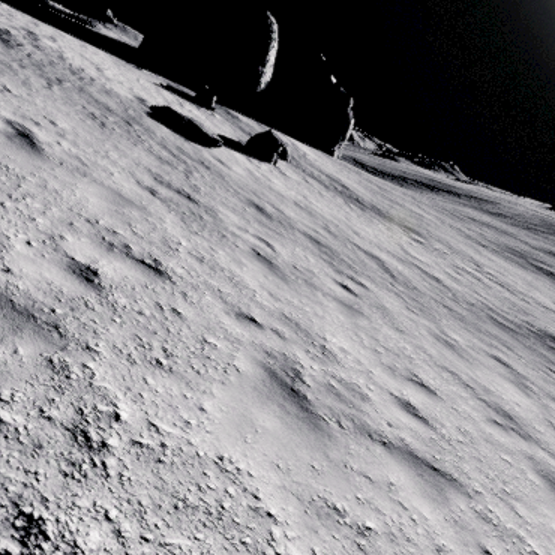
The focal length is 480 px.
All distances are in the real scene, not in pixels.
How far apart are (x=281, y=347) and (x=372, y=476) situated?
203 cm

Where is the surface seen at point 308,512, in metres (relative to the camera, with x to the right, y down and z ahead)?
(0.24, 1.78, 3.51)

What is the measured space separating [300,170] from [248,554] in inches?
978

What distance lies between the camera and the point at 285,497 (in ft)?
11.6

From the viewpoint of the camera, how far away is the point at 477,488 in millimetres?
4999

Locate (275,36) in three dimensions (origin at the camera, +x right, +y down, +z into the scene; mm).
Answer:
(-29, -16607, 34637)

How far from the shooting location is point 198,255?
7.25 m

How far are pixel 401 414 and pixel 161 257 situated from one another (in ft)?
12.2

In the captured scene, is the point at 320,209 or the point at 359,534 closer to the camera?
the point at 359,534

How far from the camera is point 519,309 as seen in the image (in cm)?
1934

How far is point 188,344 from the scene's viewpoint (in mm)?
4860

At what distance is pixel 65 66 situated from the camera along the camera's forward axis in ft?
52.1

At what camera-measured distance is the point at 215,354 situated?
4936mm

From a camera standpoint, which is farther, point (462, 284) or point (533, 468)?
point (462, 284)

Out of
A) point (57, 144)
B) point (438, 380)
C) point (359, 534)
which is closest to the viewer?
point (359, 534)

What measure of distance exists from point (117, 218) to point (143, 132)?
23.1 ft

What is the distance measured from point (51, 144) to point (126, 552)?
7.43m

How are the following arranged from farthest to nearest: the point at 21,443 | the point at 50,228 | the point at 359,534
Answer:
the point at 50,228 > the point at 359,534 > the point at 21,443

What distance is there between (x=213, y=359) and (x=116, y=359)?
3.44 ft

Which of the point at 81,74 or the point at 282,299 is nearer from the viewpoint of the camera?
the point at 282,299

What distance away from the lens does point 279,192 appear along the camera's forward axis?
16.6 metres

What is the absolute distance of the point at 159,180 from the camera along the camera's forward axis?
9911 millimetres

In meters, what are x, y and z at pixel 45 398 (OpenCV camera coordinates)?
(-1.56, 0.83, 3.32)
